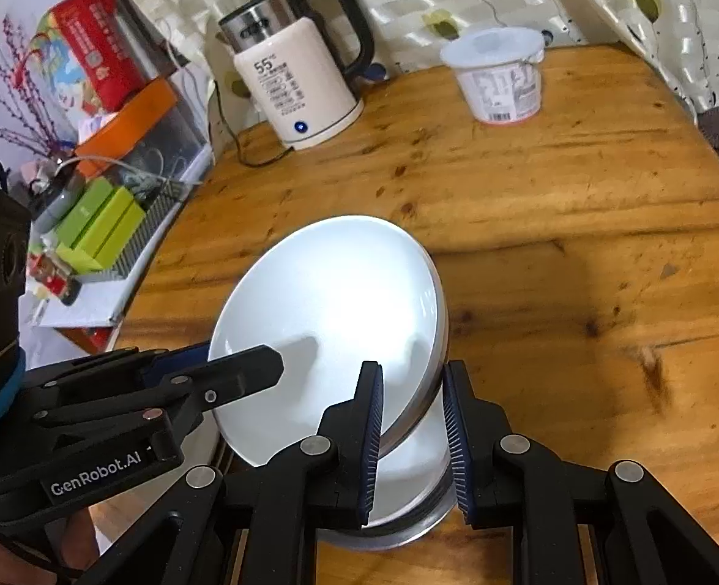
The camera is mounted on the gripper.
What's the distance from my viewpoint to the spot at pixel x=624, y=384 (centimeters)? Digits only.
18.2
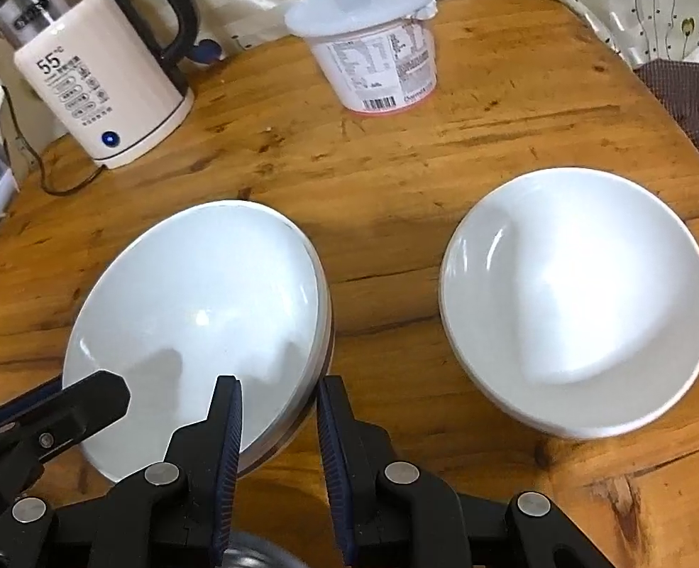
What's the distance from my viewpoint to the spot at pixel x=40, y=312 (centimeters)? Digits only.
32.4
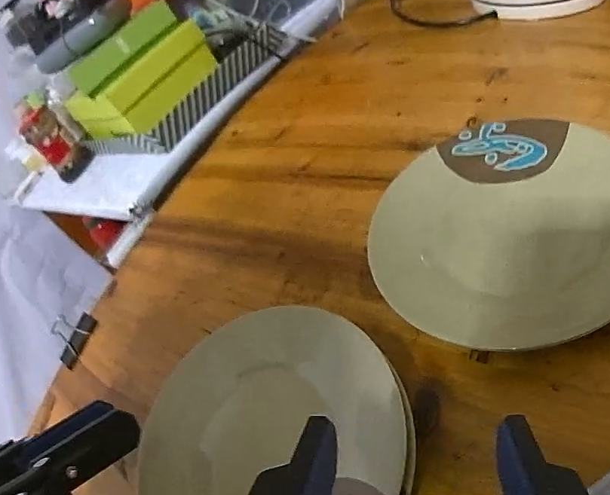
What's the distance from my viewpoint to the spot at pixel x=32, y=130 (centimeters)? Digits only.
63.6
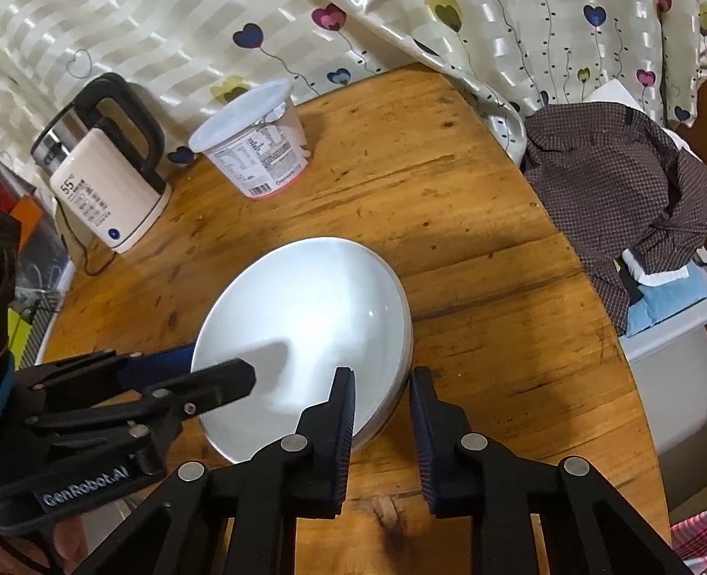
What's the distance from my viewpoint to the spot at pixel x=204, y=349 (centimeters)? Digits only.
16.1
